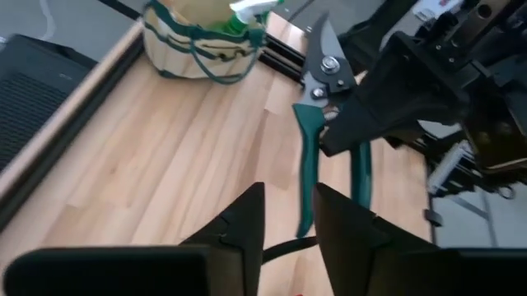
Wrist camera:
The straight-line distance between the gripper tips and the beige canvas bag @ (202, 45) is 0.351 meters.
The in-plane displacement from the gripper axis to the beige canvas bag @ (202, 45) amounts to 0.106 meters to the left and 0.067 meters up.
